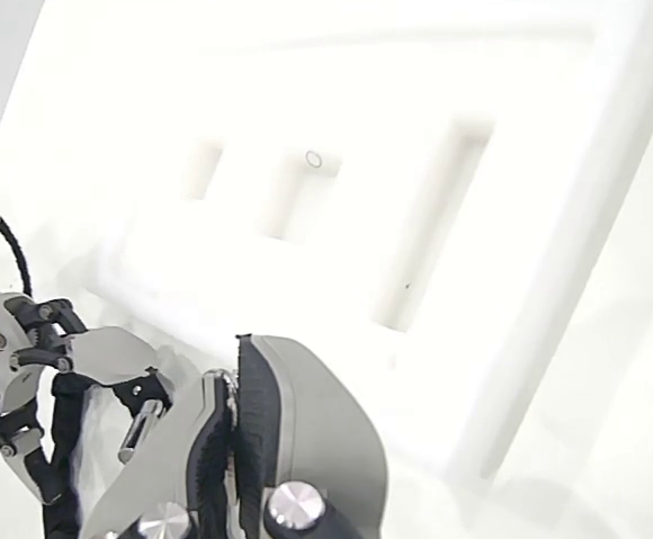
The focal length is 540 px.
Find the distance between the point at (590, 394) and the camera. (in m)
0.23
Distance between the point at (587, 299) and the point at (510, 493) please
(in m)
0.09
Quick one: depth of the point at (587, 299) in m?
0.24
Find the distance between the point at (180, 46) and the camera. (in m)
0.49
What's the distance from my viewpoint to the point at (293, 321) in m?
0.28
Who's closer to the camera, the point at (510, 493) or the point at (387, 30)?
point at (510, 493)
